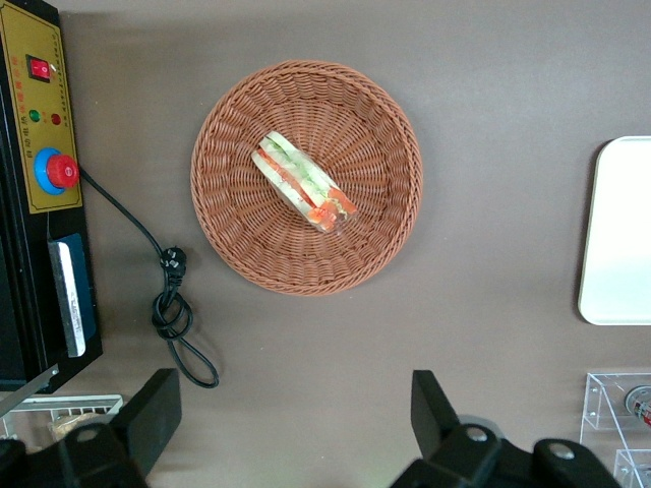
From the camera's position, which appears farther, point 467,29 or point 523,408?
point 523,408

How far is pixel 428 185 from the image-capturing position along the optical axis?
1.783ft

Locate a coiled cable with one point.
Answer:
[174, 305]

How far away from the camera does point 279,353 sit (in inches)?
23.80

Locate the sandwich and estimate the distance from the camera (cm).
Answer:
(303, 183), 44.1 cm

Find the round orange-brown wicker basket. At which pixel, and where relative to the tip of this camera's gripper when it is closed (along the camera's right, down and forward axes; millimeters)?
(376, 203), offset (78, -114, 375)

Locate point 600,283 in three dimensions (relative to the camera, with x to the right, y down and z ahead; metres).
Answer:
(0.389, 0.048, 0.559)

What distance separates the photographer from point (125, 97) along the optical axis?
533 millimetres

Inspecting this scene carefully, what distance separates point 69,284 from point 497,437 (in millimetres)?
538

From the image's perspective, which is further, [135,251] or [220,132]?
[135,251]

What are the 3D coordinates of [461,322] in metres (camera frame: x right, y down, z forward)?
(0.197, 0.109, 0.584)

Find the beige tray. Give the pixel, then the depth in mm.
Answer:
(620, 234), 543 mm

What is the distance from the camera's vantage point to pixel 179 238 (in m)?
0.571

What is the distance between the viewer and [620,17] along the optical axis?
49.3cm

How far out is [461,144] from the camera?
53.1 cm

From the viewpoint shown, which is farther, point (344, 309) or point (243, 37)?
point (344, 309)

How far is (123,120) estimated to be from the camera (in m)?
0.539

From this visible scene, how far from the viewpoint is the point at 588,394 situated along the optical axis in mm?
601

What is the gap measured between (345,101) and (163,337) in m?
0.421

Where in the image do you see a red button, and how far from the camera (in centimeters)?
(64,171), 49.3 centimeters

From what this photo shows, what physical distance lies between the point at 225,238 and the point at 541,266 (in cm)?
44.6

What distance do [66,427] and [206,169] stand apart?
48.2cm
